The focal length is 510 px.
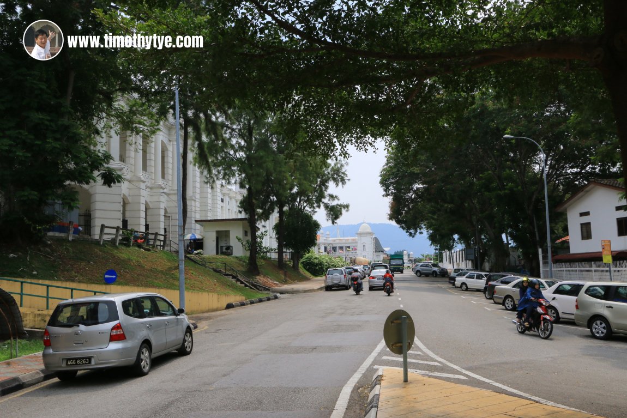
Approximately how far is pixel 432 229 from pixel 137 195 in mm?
35872

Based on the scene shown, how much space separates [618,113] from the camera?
5.31 meters

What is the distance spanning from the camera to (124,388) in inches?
341

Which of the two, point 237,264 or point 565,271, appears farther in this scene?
point 237,264

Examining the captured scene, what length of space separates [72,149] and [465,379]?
1609cm

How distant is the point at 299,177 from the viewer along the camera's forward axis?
41.9 meters

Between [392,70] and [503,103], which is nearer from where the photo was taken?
[392,70]

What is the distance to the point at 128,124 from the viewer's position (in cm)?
2720

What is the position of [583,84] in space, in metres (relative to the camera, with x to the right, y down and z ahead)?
(4.75, -2.19, 9.05)

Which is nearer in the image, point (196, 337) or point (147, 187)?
point (196, 337)

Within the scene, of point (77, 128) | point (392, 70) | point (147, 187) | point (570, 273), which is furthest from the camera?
point (147, 187)

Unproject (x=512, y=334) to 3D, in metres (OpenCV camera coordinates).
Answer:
(5.60, 3.53, 14.46)

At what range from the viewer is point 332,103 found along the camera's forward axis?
9328 mm

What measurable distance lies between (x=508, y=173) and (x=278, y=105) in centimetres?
3156

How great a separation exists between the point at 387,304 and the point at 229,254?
30006 millimetres

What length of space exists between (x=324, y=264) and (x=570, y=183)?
35.2 meters

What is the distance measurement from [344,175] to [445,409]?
4591cm

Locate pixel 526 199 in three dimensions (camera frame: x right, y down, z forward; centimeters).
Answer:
(1495, -65, 3606)

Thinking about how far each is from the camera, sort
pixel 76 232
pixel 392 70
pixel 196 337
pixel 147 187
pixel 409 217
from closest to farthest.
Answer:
1. pixel 392 70
2. pixel 196 337
3. pixel 76 232
4. pixel 147 187
5. pixel 409 217

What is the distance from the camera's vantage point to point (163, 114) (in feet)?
87.9

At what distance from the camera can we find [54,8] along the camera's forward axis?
19.0 metres

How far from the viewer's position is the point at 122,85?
2441cm

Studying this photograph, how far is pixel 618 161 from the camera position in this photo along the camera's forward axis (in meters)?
16.3
